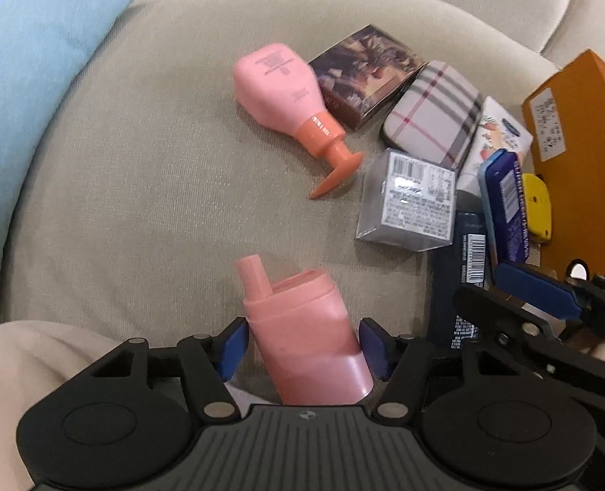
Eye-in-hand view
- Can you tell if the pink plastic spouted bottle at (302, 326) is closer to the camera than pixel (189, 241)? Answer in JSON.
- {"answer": true}
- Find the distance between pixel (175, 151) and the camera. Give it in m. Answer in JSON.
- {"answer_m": 0.192}
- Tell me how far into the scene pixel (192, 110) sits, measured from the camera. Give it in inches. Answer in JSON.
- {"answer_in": 7.8}
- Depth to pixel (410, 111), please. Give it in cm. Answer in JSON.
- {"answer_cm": 18.7}
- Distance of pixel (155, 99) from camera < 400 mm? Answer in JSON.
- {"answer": true}
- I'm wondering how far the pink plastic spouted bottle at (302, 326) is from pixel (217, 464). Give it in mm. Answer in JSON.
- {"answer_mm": 85}
